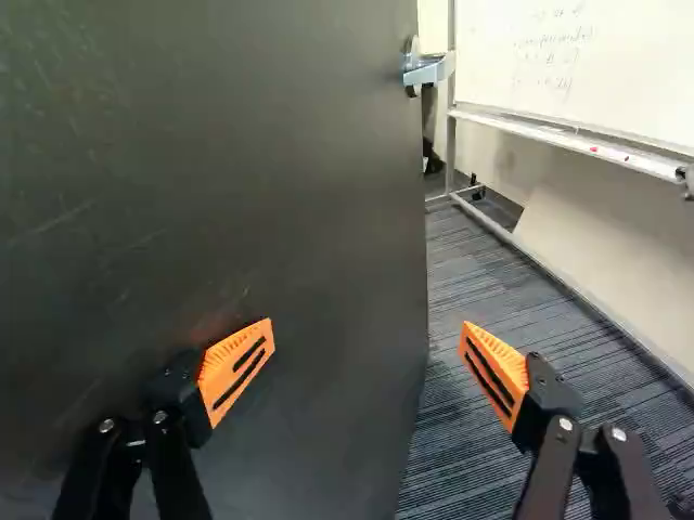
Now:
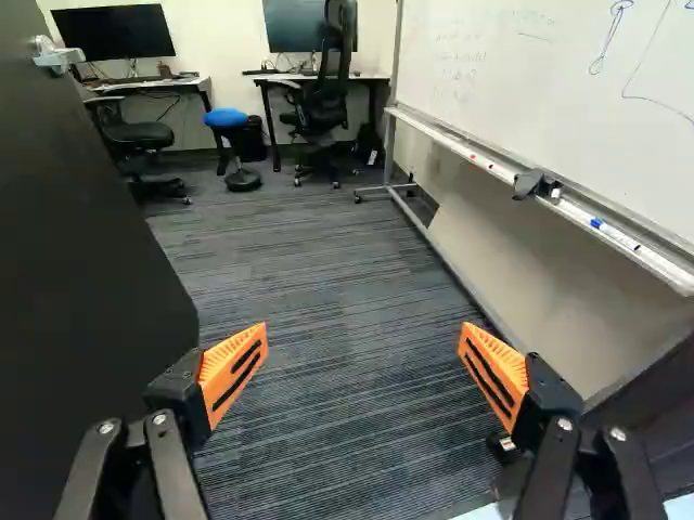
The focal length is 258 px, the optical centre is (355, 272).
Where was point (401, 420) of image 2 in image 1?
hidden
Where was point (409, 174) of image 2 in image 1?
[470, 176]
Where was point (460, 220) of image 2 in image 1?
[562, 223]
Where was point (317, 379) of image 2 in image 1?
[432, 435]
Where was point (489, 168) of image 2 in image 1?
[626, 162]
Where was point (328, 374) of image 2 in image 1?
[443, 427]
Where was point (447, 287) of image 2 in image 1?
[559, 304]
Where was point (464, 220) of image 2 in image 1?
[570, 222]
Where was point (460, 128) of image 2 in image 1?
[562, 117]
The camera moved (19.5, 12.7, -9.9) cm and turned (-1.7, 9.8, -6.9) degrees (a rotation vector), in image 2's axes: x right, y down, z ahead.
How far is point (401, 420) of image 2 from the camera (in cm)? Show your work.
Match in image 1: hidden, so can't triangulate
Depth ≈ 92.6 cm
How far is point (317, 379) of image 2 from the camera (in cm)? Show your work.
Match in image 1: (432, 435)
Lens distortion: small
Without the rotation = (432, 435) rotated by (1.7, -9.8, 6.9) degrees = (367, 425)
Disparity in x = 367 - 317 = 50 px
Pixels from centre = 367 - 355 = 12 px
Depth = (focal length × move right - pixels from centre × move ahead) / disparity = (258 × 19.5 - 12 × (-9.9)) / 50 = (5031 - (-118.8)) / 50 = 5149.8 / 50 = 103.0 cm
